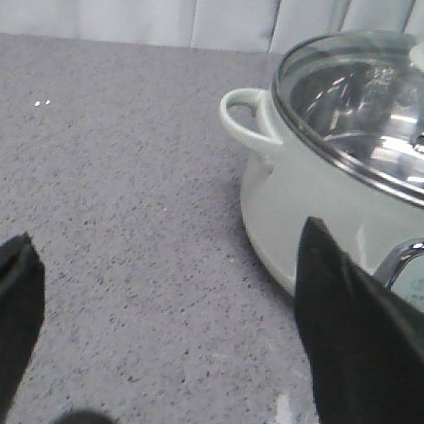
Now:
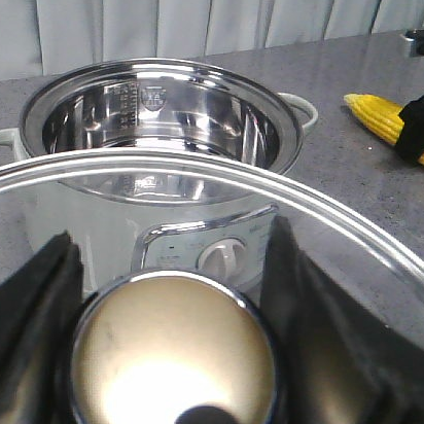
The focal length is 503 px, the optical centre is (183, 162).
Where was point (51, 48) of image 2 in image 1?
[286, 25]
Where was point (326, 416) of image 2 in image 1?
out of view
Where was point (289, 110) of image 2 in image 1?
out of view
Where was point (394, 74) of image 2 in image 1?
out of view
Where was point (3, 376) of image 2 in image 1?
on the gripper
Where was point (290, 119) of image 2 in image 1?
out of view
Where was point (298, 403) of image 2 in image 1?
on the gripper
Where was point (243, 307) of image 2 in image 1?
out of view
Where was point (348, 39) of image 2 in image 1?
out of view
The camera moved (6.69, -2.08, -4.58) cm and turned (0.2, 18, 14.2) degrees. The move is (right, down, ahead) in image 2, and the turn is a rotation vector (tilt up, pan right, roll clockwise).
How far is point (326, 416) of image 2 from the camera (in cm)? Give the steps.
Match in image 1: out of view, so can't triangulate
Estimated depth ~ 7.9 cm
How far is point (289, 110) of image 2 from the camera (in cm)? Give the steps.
Match in image 1: out of view, so can't triangulate
Estimated depth ~ 45.2 cm
